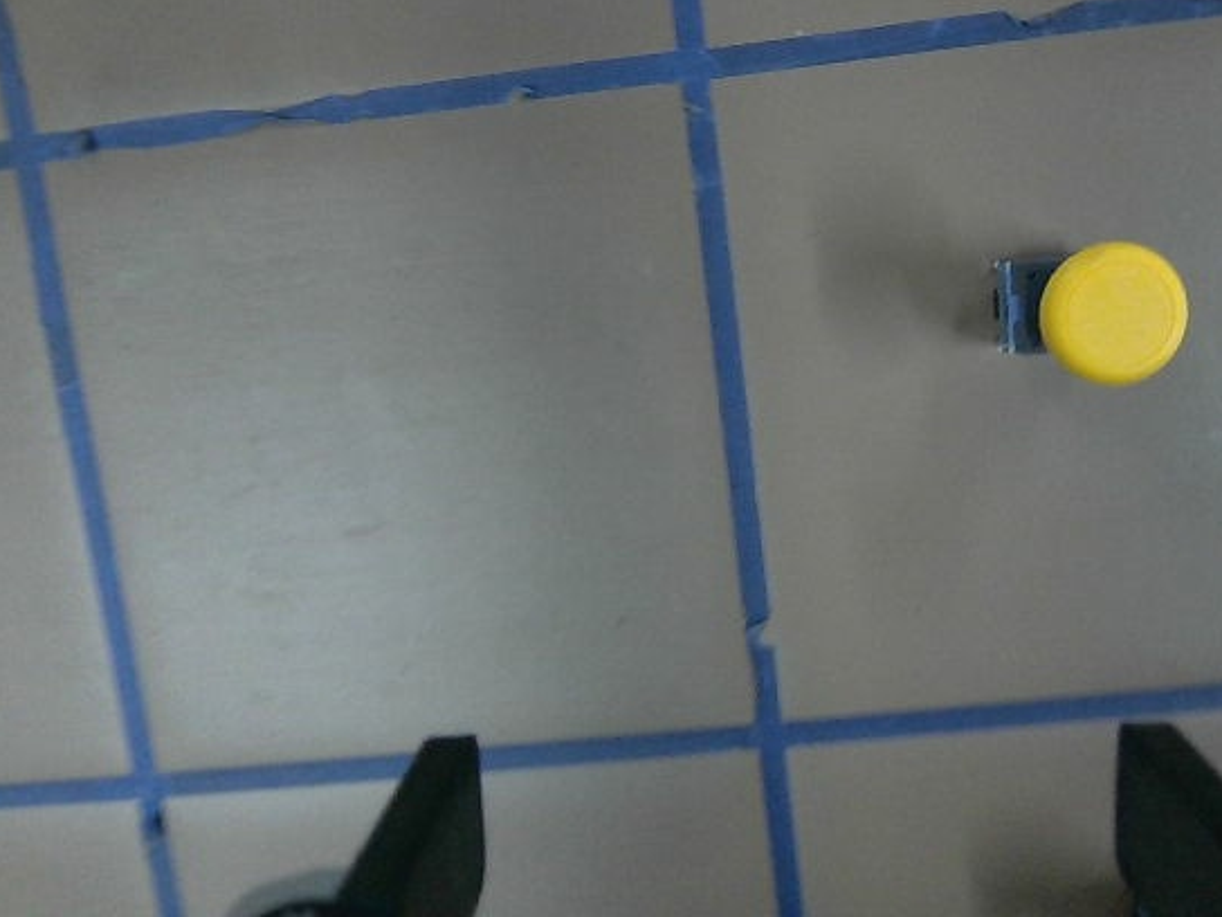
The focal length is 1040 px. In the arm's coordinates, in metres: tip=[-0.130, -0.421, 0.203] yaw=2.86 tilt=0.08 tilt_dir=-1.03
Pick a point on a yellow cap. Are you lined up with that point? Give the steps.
Yellow cap: at (1117, 300)
Going straight down, the gripper lands at: (783, 504)
Offset right in the picture ≈ 0.090 m
Offset up in the picture ≈ 0.070 m
Picture right, in the arm's axes = (cos(yaw), sin(yaw)) = (cos(2.86), sin(2.86)) = (-0.961, 0.278)
Picture up, in the arm's axes = (-sin(yaw), cos(yaw)) = (-0.278, -0.961)
Move = offset right × picture right + offset up × picture up = 0.090 × (-0.961, 0.278) + 0.070 × (-0.278, -0.961) = (-0.106, -0.042) m
Goal = tip + move = (-0.130, -0.421) + (-0.106, -0.042) = (-0.236, -0.463) m
Distance to move = √((-0.106)² + (-0.042)²) = 0.114 m
Lined up (within 0.02 m)? 0.114 ≥ 0.02, so no
